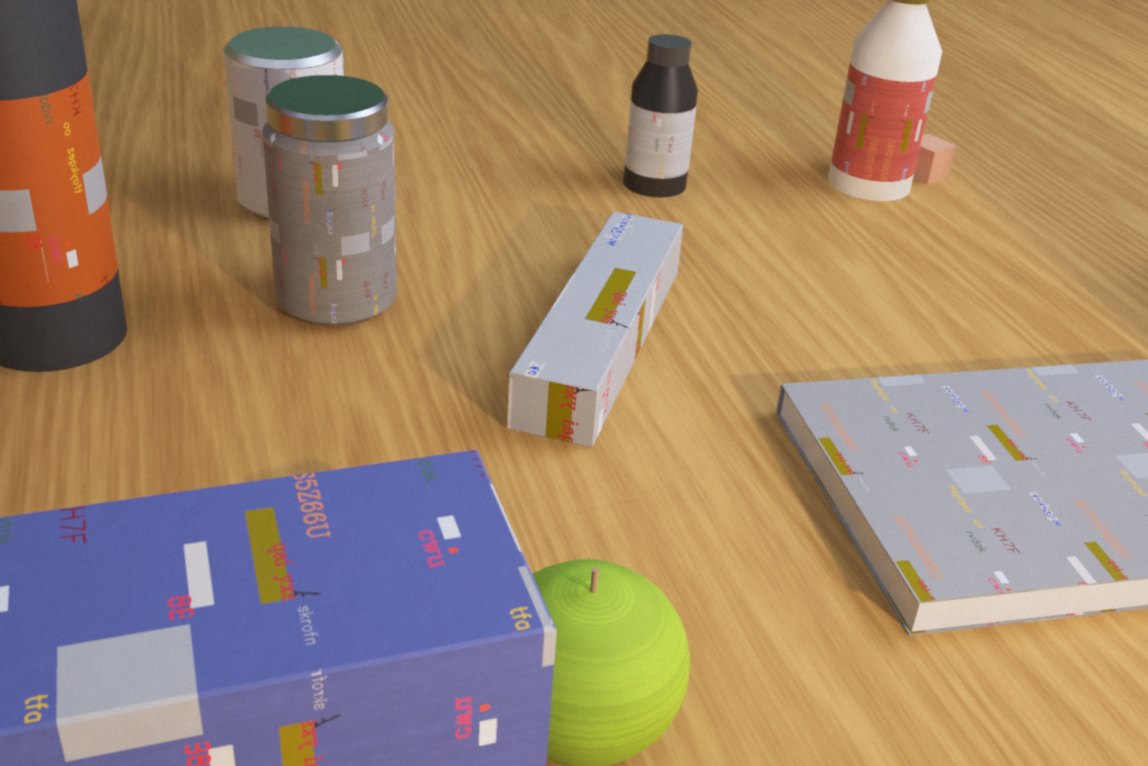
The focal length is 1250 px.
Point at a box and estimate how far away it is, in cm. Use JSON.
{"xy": [595, 331], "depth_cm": 66.3}
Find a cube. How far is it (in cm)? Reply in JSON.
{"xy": [934, 160], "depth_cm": 93.6}
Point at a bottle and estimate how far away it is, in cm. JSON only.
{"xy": [661, 119], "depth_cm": 86.3}
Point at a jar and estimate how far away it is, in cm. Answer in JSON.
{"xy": [331, 198], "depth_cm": 66.8}
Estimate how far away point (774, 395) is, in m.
0.69
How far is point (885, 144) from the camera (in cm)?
89.2
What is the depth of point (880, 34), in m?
0.86
